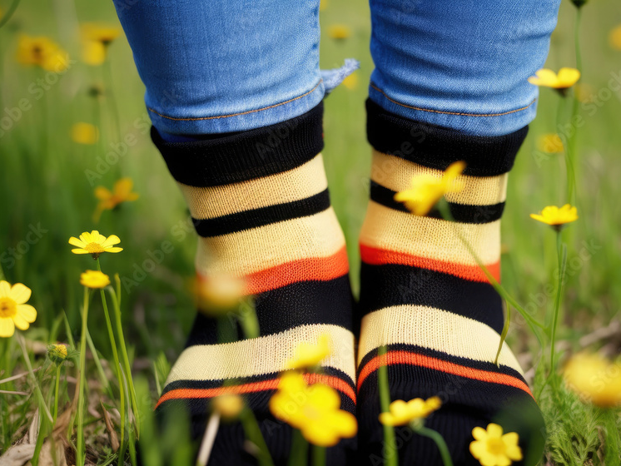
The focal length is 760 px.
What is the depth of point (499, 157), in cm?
45.7
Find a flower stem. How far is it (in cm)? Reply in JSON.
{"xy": [556, 299], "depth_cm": 42.8}
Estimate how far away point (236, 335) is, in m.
0.462
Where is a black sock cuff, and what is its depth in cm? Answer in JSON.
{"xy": [245, 152], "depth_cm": 42.7}
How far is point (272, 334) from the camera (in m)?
0.446
